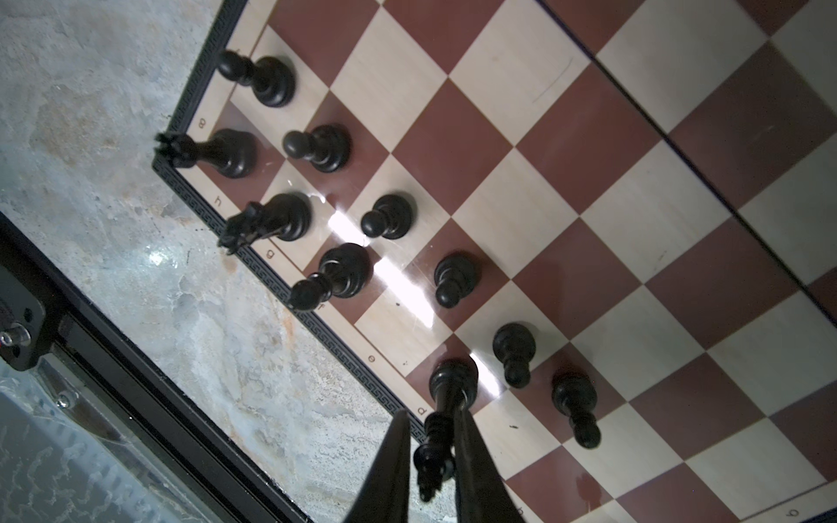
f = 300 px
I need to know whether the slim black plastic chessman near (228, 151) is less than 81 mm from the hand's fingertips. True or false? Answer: False
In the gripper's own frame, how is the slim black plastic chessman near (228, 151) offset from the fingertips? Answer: It's 75 mm left, 71 mm up and 56 mm forward.
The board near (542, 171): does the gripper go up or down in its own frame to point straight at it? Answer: In gripper coordinates, pointing straight at the board near (542, 171) requires the gripper to move up.
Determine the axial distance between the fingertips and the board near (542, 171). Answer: 39 mm in the pointing direction.
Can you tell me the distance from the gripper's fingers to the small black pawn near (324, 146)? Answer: That's about 94 mm.
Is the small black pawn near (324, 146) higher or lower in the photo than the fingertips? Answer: In the photo, the small black pawn near (324, 146) appears higher than the fingertips.
